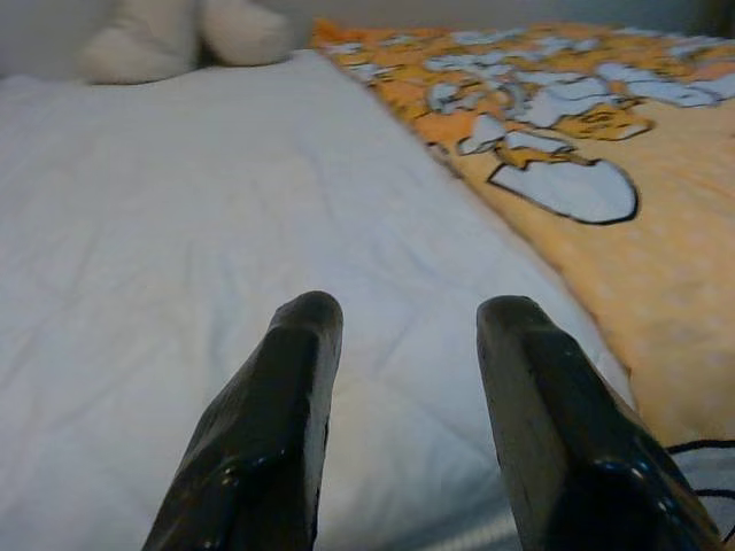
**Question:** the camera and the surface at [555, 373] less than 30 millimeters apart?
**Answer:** no

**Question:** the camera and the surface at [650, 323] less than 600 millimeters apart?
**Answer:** yes

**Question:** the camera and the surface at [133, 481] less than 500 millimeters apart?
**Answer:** yes

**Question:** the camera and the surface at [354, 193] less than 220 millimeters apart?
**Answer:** no

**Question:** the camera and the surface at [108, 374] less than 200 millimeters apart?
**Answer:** no

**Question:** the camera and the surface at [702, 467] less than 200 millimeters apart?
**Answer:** no

